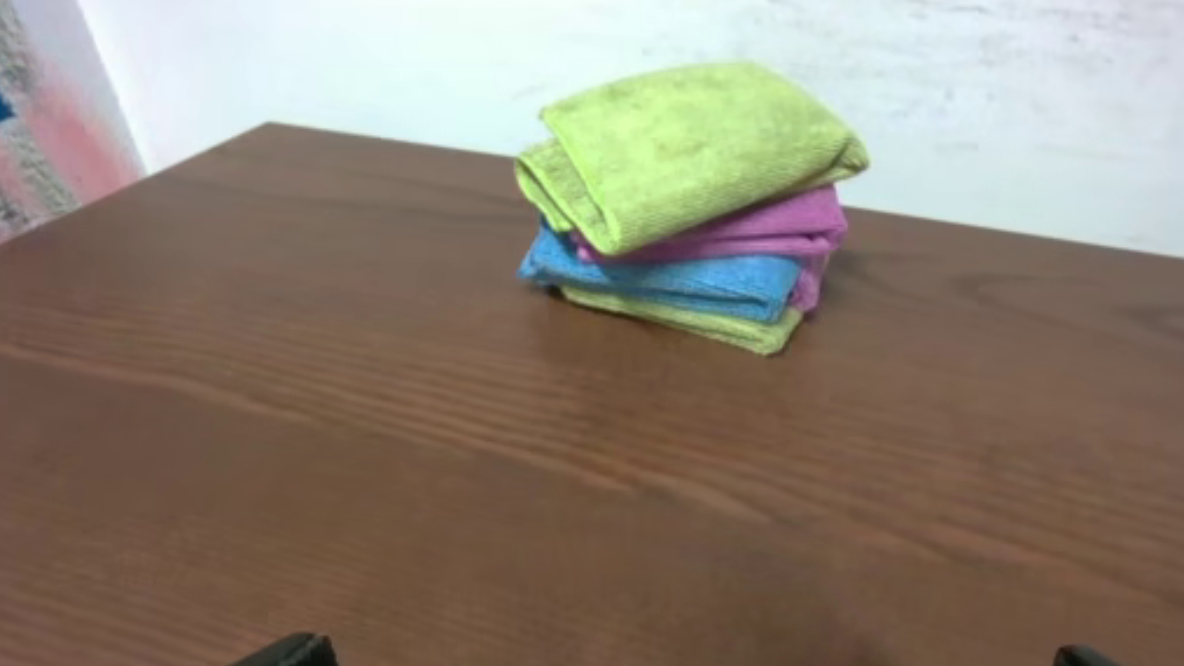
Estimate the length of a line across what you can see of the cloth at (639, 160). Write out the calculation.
Physical size ~ 16.3 cm
Endpoints: (529, 198), (814, 101)
Apparent size = sqrt((814 - 529)**2 + (198 - 101)**2) = 301 px
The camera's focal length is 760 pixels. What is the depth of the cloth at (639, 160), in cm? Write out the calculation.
Distance from the camera = focal length * physical size / apparent size = 760 * 16.3 / 301 = 41.2 cm
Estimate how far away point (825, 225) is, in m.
0.396
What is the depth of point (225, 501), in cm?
32.2
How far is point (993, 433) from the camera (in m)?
0.383
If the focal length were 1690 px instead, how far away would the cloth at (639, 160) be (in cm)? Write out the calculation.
Distance from the camera = focal length * physical size / apparent size = 1690 * 16.3 / 301 = 91.5 cm
